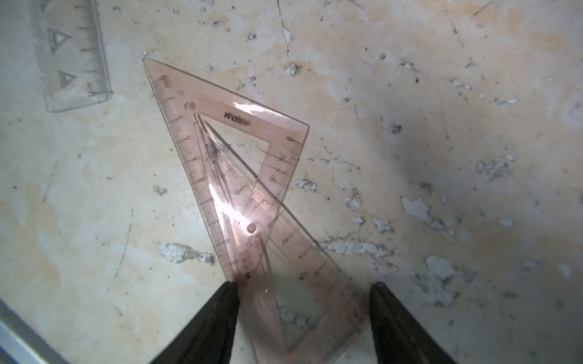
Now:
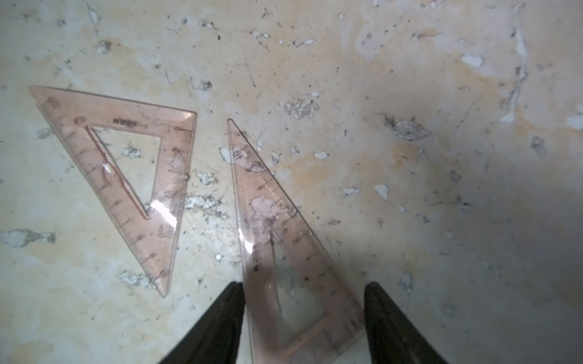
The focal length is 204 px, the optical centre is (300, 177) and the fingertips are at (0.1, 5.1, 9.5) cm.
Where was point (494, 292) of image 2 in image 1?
out of view
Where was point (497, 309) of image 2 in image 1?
out of view
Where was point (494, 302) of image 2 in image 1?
out of view
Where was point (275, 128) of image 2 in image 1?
[463, 186]
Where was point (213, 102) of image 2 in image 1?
[401, 147]
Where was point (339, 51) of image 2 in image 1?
[542, 116]
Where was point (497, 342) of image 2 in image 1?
out of view
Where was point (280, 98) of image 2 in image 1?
[472, 155]
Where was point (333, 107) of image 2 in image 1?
[528, 174]
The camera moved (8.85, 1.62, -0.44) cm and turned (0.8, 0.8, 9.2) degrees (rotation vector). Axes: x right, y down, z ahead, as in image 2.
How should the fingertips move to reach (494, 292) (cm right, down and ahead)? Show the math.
In image 1: out of view, so can't triangulate
Depth ≈ 10.2 cm
Right of the camera ≈ 9.7 cm
Down from the camera ≈ 5.4 cm
Offset = (right, down, depth) - fingertips = (9.7, 5.4, 10.2) - (0.1, 5.1, 9.5) = (9.6, 0.3, 0.7) cm
Would the fingertips close on that exact spot? no
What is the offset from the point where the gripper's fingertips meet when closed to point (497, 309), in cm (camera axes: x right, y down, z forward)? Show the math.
In image 1: out of view, so can't triangulate
Depth ≈ 10.2 cm
Right of the camera ≈ 9.9 cm
Down from the camera ≈ 6.2 cm
Offset = (right, down, depth) - fingertips = (9.9, 6.2, 10.2) - (0.1, 5.1, 9.5) = (9.8, 1.1, 0.7) cm
Would the fingertips close on that exact spot? no
